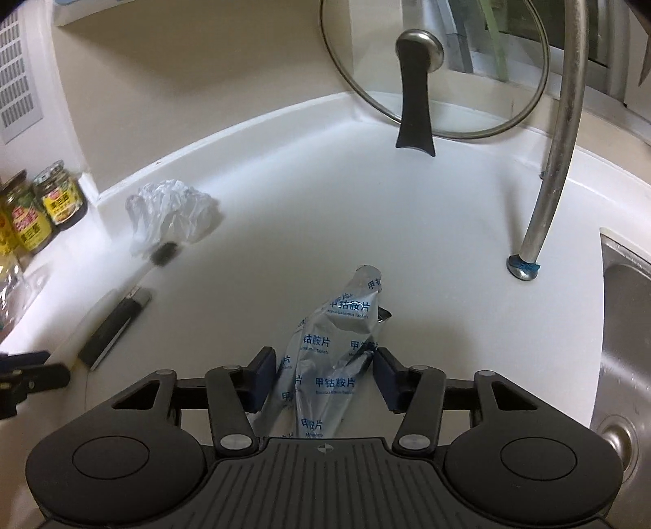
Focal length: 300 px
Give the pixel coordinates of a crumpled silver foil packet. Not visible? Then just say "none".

(326, 366)

